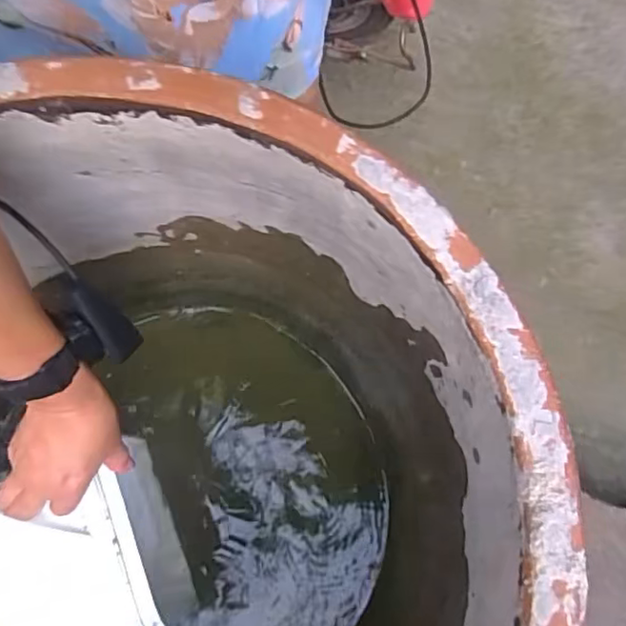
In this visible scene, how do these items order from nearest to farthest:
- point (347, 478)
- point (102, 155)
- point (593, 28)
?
1. point (102, 155)
2. point (347, 478)
3. point (593, 28)

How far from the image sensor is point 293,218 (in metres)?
0.528

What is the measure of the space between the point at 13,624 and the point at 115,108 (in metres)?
0.454

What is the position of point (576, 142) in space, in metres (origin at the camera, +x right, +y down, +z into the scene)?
(0.550, -0.353, 1.217)

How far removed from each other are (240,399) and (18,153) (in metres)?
0.370

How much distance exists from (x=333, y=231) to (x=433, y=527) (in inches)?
11.68

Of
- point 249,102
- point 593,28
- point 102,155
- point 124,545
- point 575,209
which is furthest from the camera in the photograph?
point 593,28

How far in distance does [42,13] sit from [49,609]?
0.538 meters

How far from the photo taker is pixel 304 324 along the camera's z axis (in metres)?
0.710

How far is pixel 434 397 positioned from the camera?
0.542 m

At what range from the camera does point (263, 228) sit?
0.580 m

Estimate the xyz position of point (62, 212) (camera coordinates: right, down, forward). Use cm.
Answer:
(-23.3, -9.3, 56.9)

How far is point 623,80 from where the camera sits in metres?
1.259

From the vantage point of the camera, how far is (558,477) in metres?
0.345

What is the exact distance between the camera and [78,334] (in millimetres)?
444

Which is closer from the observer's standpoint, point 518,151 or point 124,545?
point 124,545

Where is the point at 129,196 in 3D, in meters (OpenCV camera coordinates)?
(-0.168, -0.106, 0.560)

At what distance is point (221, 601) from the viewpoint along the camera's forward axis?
0.674 m

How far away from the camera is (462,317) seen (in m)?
0.387

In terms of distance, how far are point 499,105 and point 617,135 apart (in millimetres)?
254

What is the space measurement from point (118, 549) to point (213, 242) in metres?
0.313

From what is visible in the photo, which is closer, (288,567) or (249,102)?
(249,102)

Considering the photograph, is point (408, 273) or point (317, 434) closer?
point (408, 273)
